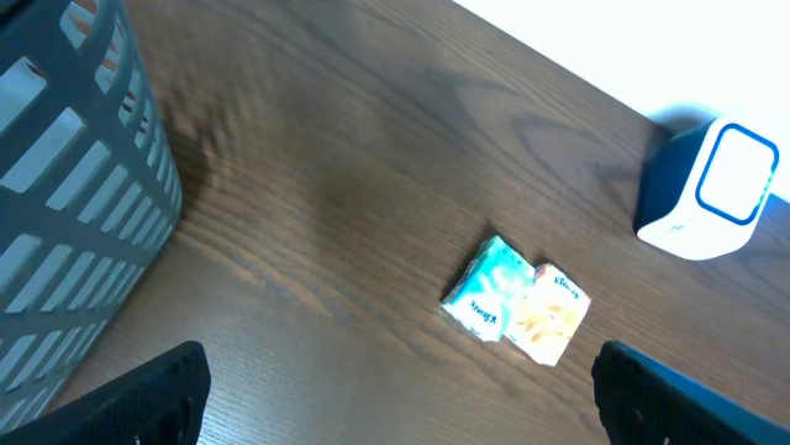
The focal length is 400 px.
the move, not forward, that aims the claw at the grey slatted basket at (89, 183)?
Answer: left: 14.3 cm, up: 0.7 cm
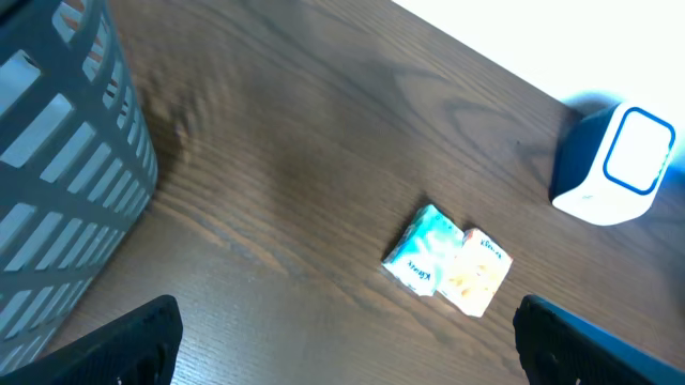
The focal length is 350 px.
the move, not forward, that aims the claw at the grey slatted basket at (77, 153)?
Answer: left: 14.2 cm, up: 1.0 cm
